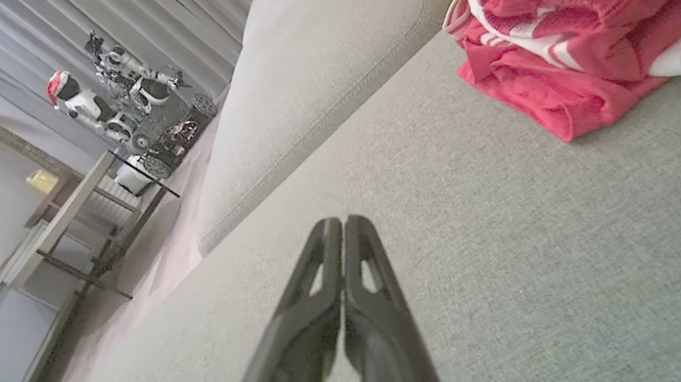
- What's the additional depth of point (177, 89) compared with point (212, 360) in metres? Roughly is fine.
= 3.1
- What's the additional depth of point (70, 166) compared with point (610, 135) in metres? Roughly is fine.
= 3.2
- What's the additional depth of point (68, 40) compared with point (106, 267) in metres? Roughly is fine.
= 0.9
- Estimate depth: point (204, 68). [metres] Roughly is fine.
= 3.8
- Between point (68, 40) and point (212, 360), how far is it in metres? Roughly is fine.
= 4.0
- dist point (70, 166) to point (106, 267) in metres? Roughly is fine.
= 1.1
